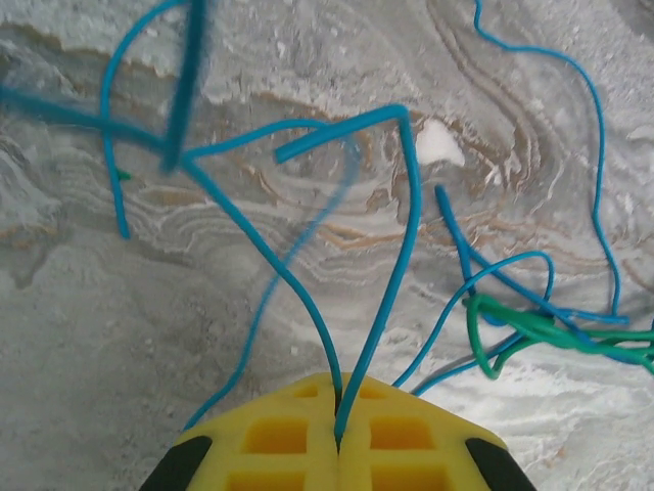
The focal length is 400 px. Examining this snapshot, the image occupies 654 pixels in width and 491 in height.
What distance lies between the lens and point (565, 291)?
0.162 m

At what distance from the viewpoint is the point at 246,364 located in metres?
0.116

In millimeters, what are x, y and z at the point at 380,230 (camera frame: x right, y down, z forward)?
(16, -5, 135)

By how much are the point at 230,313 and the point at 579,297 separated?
5.55 inches

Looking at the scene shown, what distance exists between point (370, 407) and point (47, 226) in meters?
0.092

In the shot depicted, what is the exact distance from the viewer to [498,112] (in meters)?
0.160

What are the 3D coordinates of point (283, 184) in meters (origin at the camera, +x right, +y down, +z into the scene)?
(-0.015, -0.019, 0.125)

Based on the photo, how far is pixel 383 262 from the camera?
0.442ft

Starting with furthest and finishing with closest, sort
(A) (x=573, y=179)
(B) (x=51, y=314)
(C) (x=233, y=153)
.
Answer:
1. (A) (x=573, y=179)
2. (C) (x=233, y=153)
3. (B) (x=51, y=314)

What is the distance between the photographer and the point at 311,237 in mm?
126

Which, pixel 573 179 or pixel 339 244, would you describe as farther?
pixel 573 179

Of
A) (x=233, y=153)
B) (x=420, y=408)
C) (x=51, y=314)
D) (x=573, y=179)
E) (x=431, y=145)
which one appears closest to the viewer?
(x=420, y=408)

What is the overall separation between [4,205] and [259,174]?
0.214 feet

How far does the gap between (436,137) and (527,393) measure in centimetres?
10.2

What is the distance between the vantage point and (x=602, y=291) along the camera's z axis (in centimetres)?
17.0

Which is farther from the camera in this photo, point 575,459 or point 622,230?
point 622,230

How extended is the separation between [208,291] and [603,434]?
0.166 meters

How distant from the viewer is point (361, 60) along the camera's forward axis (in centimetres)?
14.0

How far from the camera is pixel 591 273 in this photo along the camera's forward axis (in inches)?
6.64

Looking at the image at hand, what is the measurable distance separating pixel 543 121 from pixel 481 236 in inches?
2.44

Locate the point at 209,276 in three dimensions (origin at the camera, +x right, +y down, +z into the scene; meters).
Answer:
(-0.035, 0.009, 0.115)

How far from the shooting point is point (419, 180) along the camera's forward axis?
0.469 feet

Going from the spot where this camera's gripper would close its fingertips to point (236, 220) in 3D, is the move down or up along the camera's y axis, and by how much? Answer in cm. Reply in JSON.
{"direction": "up", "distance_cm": 4.3}

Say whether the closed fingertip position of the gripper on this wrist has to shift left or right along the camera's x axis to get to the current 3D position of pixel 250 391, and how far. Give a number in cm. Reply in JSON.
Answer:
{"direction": "left", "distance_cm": 2.5}

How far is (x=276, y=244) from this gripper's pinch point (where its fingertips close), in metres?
0.049

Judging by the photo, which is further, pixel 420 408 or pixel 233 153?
pixel 233 153

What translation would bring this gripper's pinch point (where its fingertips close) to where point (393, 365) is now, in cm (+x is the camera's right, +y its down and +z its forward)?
(1.9, 0.4, 3.9)
